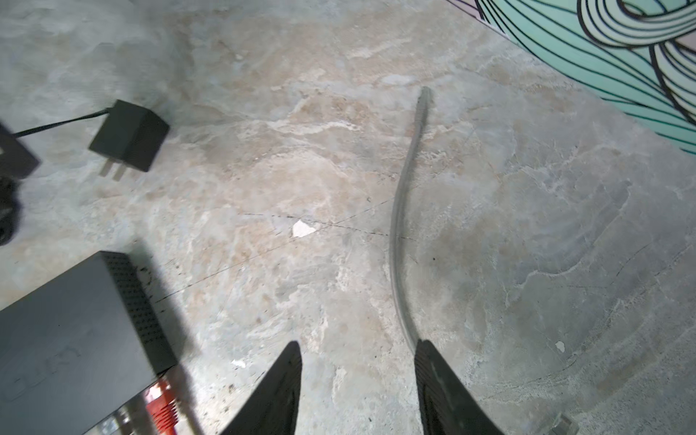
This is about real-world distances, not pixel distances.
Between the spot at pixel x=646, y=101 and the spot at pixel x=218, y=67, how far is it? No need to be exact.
477 mm.
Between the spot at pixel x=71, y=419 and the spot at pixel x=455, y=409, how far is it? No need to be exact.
252 mm.
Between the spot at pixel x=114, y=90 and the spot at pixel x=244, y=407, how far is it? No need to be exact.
326 mm.
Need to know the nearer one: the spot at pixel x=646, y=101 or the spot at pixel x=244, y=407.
The spot at pixel x=244, y=407.
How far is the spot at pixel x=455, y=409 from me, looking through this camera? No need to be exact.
63 mm.
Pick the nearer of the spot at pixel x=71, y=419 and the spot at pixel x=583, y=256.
The spot at pixel x=71, y=419.
